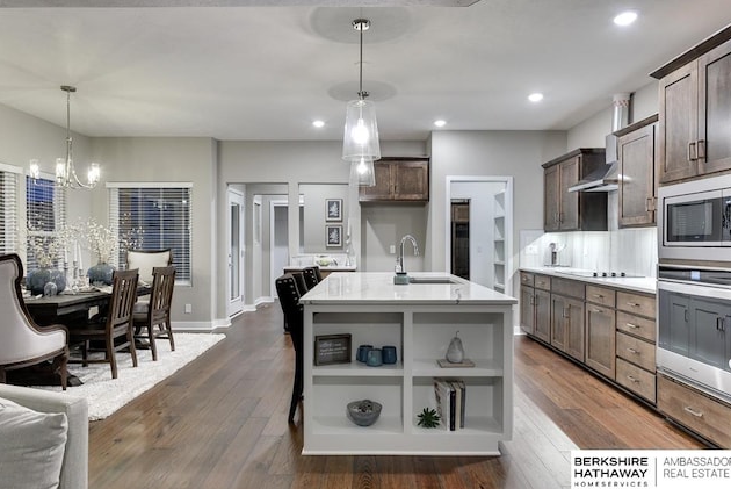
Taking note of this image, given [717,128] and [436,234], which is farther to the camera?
[436,234]

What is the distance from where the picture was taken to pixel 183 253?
664 cm

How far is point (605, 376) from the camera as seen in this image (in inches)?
153

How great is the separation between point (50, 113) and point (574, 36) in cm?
555

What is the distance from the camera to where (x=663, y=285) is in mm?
2961

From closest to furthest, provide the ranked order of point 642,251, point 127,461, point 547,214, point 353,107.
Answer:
point 127,461, point 353,107, point 642,251, point 547,214

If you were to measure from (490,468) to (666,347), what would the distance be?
1.49m

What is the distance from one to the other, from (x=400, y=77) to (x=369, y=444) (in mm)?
3116

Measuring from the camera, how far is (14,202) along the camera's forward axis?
16.8 feet

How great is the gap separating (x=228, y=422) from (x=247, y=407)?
0.94 ft

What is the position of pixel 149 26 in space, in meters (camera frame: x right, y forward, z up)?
(-1.52, 3.17, 1.53)

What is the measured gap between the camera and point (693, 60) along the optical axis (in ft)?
8.97

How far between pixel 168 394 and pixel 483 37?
144 inches

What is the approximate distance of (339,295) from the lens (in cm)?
266

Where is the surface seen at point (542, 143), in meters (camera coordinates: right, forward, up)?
(2.38, 6.08, 1.36)

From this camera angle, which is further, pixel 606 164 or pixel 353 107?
pixel 606 164

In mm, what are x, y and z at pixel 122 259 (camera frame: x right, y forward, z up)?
(-3614, 6731, -225)

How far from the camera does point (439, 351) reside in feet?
9.16

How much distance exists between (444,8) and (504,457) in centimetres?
275

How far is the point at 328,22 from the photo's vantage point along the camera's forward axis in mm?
3094

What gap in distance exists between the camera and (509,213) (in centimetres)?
608

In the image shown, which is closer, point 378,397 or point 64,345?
point 378,397

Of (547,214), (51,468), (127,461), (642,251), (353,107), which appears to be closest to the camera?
(51,468)
